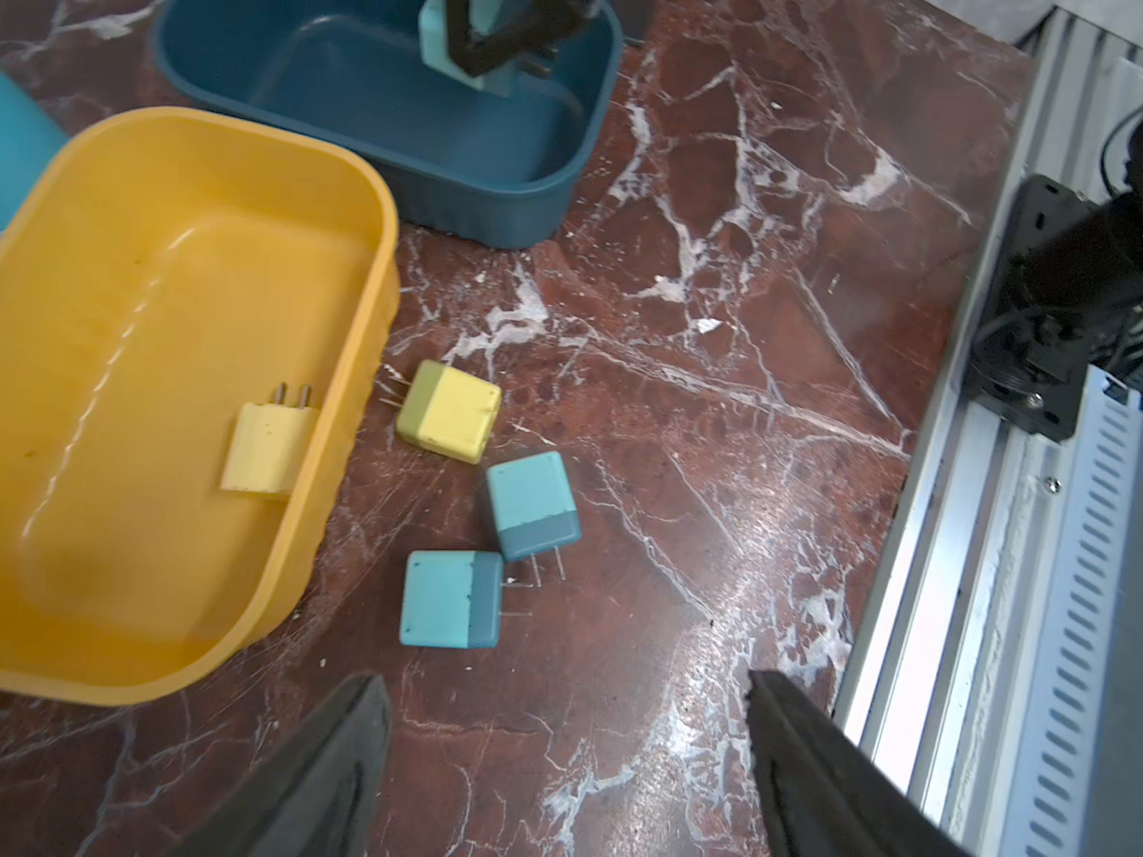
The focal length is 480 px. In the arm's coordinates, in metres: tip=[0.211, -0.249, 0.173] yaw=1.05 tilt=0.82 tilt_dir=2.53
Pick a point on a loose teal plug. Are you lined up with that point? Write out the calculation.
Loose teal plug: pixel (530, 503)
Where the gripper would land if lowered vertically: (533, 644)
Error right in the picture ≈ -0.004 m
Error up in the picture ≈ 0.063 m
Picture right, in the arm's axes = (cos(yaw), sin(yaw)) = (cos(1.05), sin(1.05)) = (0.498, 0.867)
Picture up, in the arm's axes = (-sin(yaw), cos(yaw)) = (-0.867, 0.498)
Move = error right * picture right + error up * picture up = -0.004 * (0.498, 0.867) + 0.063 * (-0.867, 0.498) = (-0.057, 0.028) m
Goal = tip + move = (0.211, -0.249) + (-0.057, 0.028) = (0.154, -0.221) m
Distance to move = sqrt((-0.057)^2 + 0.028^2) = 0.064 m
Lined up (within 0.02 m)? 0.064 >= 0.02, so no
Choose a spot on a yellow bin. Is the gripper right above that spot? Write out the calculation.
Yellow bin: pixel (356, 184)
Where the gripper would land if lowered vertically: (533, 644)
Error right in the picture ≈ -0.100 m
Error up in the picture ≈ 0.213 m
Picture right, in the arm's axes = (cos(yaw), sin(yaw)) = (cos(1.05), sin(1.05)) = (0.498, 0.867)
Picture up, in the arm's axes = (-sin(yaw), cos(yaw)) = (-0.867, 0.498)
Move = error right * picture right + error up * picture up = -0.100 * (0.498, 0.867) + 0.213 * (-0.867, 0.498) = (-0.234, 0.019) m
Goal = tip + move = (0.211, -0.249) + (-0.234, 0.019) = (-0.023, -0.230) m
Distance to move = sqrt((-0.234)^2 + 0.019^2) = 0.235 m
Lined up (within 0.02 m)? 0.235 >= 0.02, so no
